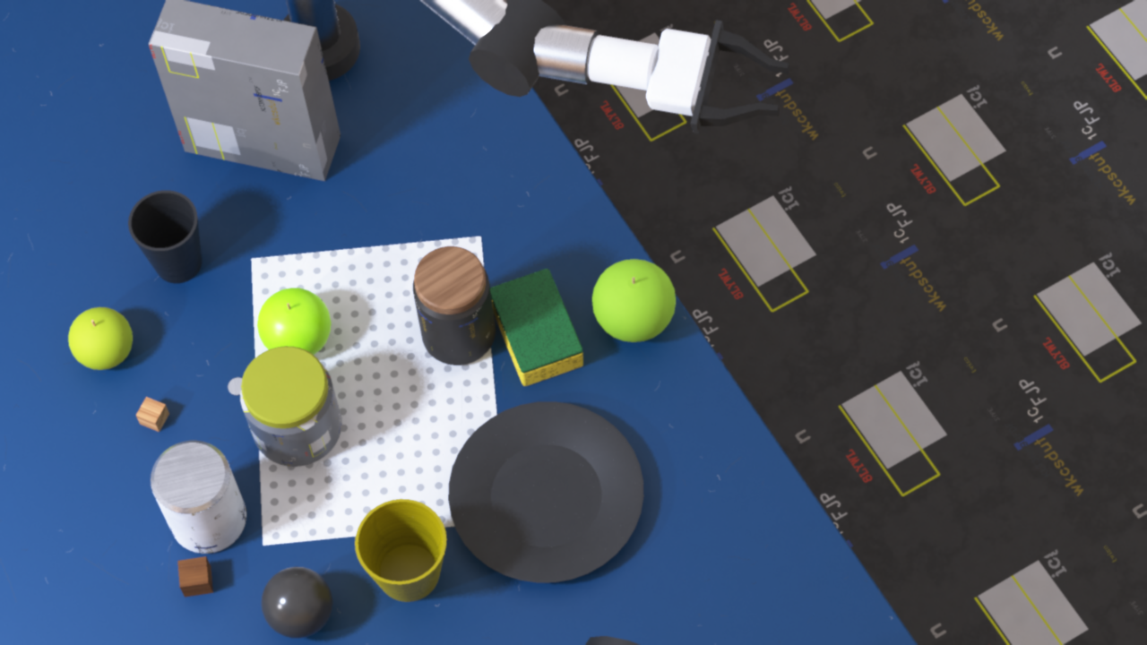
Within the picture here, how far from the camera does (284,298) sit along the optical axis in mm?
2400

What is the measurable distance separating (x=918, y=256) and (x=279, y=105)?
106.1 centimetres

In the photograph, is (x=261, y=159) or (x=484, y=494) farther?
(x=261, y=159)

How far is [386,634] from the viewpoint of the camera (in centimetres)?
231.2

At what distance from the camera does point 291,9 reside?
2503mm

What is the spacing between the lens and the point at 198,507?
2.26 meters

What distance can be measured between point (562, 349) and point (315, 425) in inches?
10.06

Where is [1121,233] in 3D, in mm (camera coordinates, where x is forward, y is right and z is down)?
(3172, 711, -116)

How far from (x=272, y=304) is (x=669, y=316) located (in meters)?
0.39

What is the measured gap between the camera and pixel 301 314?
2392 mm

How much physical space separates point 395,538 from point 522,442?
6.26 inches

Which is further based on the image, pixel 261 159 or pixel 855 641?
pixel 261 159

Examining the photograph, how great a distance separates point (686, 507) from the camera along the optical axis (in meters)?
2.36

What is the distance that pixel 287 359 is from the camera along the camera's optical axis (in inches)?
91.71

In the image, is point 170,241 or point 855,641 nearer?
point 855,641

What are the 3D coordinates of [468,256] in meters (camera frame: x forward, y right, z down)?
(2.346, -0.101, -0.063)

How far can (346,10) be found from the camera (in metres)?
2.59

